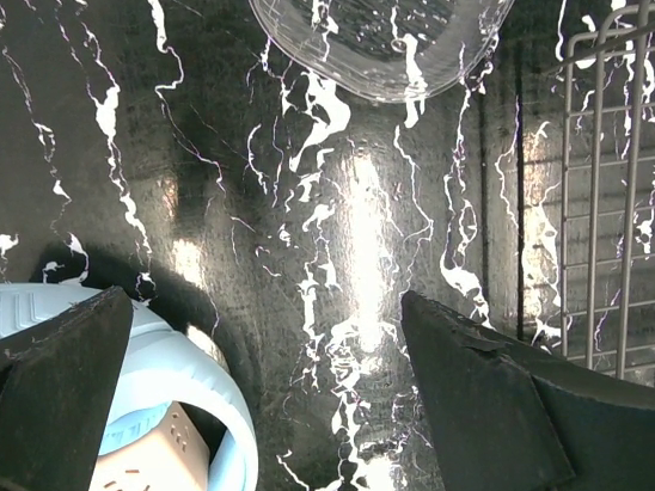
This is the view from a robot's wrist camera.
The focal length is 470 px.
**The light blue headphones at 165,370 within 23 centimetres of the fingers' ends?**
Yes.

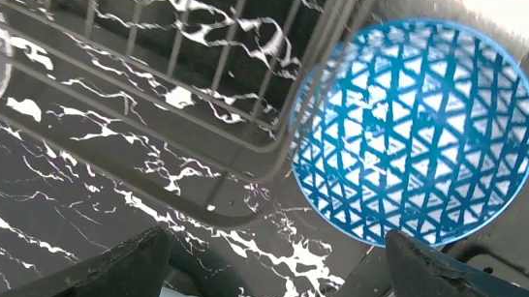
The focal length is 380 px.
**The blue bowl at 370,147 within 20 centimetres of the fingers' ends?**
Yes.

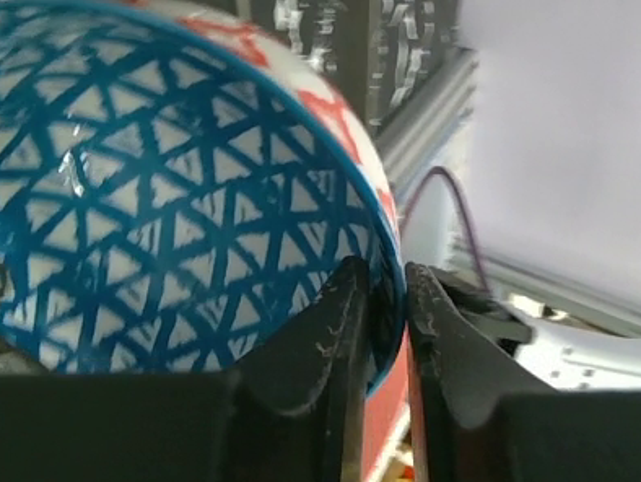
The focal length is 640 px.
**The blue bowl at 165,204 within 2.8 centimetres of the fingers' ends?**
No.

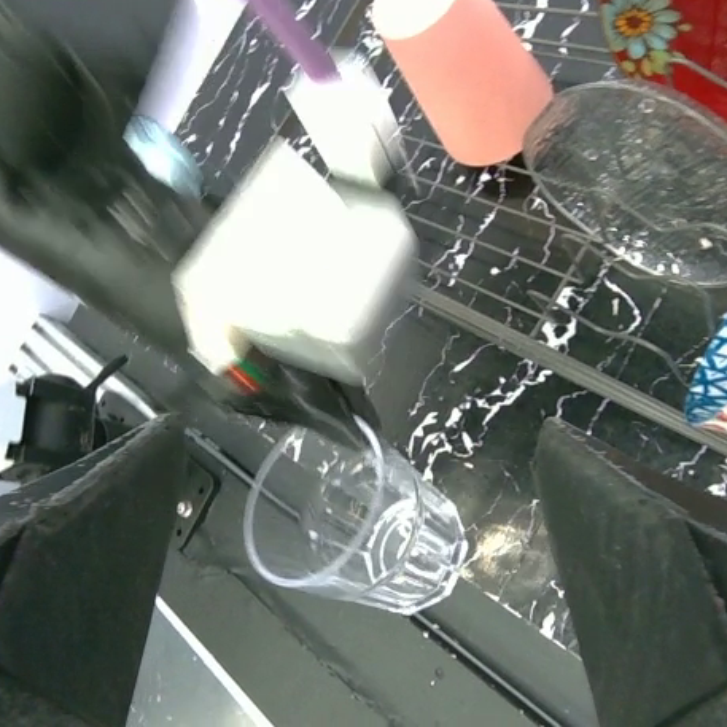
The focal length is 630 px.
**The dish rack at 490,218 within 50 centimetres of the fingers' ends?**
Yes.

